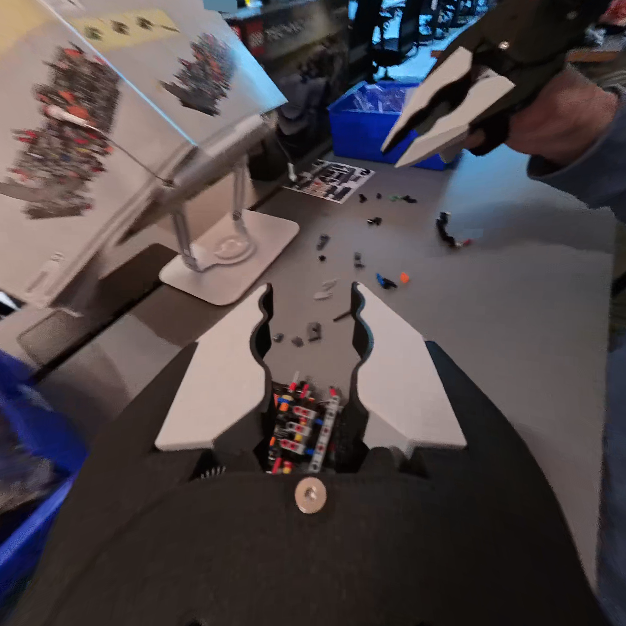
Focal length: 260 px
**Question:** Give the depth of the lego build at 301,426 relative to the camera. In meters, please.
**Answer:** Approximately 0.251 m

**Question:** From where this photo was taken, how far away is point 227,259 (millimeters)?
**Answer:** Approximately 451 mm

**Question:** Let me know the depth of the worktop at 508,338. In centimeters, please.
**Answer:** Approximately 32.1 cm

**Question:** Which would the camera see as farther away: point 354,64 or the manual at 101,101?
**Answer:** Point 354,64

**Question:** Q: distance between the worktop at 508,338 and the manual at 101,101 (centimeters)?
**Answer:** Approximately 49.8 cm

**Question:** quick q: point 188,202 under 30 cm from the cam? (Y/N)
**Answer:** N

